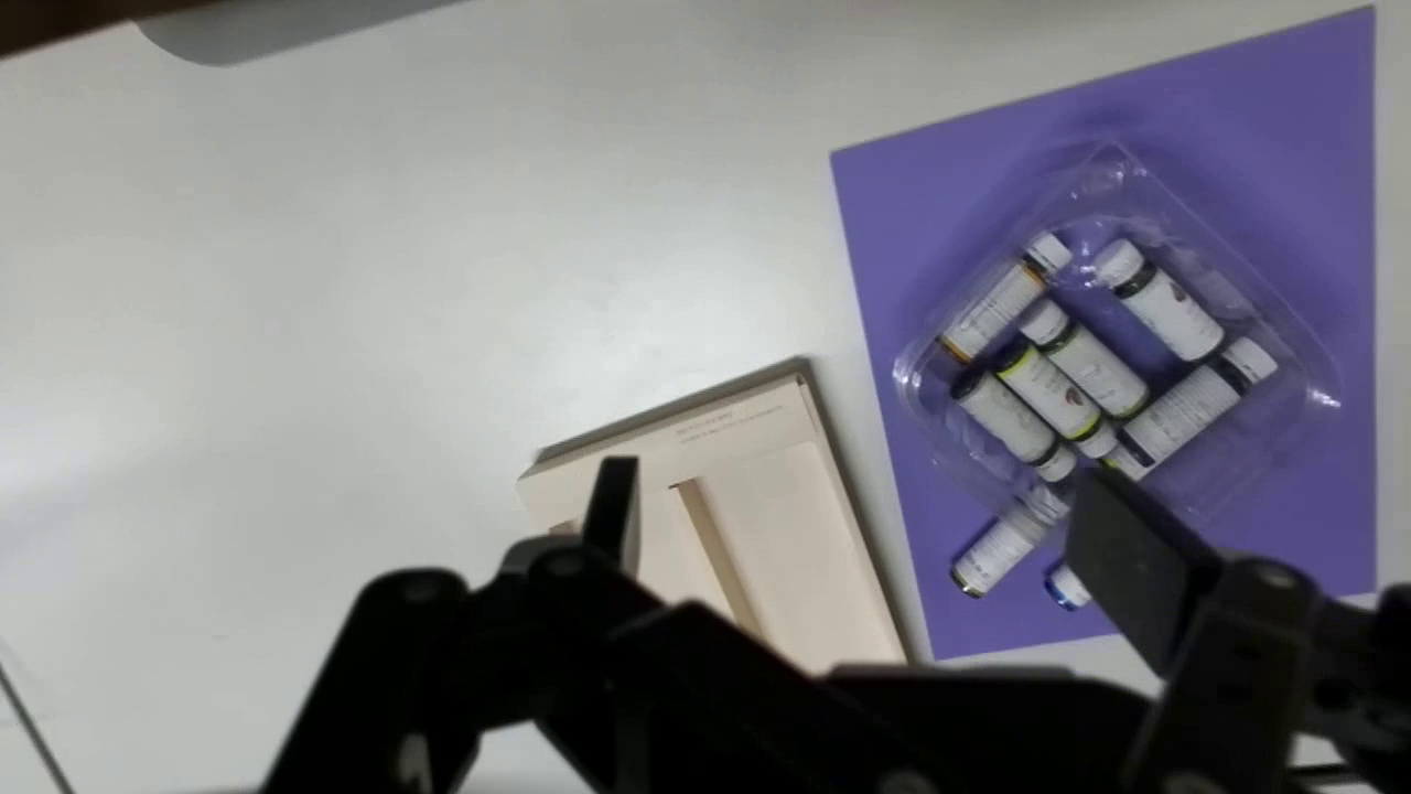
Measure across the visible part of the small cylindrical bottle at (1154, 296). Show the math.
Physical span ≈ 7.6 cm
Endpoints: (1104, 248), (1211, 351)
Span in the image = √((1211 − 1104)² + (351 − 248)²) = 149 px
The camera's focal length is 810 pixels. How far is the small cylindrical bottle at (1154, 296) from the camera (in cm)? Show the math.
Depth = focal length × physical span ÷ span in the image = 810 × 7.6 ÷ 149 = 41.3 cm
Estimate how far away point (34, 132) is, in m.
0.472
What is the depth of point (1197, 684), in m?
0.087
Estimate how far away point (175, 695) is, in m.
0.608
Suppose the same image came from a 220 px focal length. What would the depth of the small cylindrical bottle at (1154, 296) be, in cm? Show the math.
Depth = focal length × physical span ÷ span in the image = 220 × 7.6 ÷ 149 = 11.2 cm
